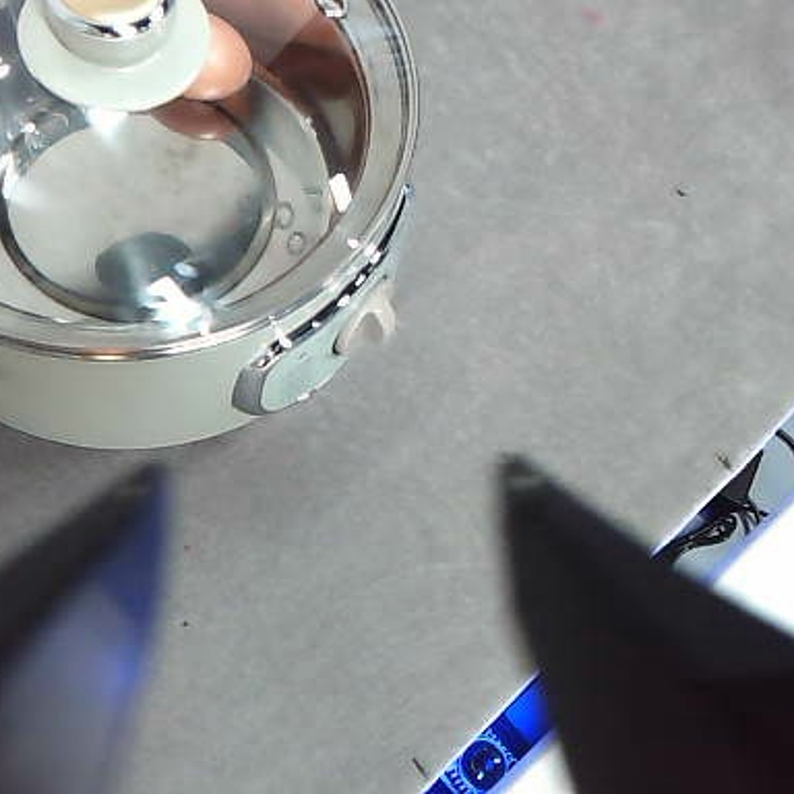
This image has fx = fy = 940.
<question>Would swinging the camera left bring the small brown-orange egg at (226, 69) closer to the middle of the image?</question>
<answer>Yes</answer>
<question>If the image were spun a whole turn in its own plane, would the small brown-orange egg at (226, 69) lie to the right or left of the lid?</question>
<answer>Right</answer>
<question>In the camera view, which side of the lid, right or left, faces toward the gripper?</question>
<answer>Right</answer>
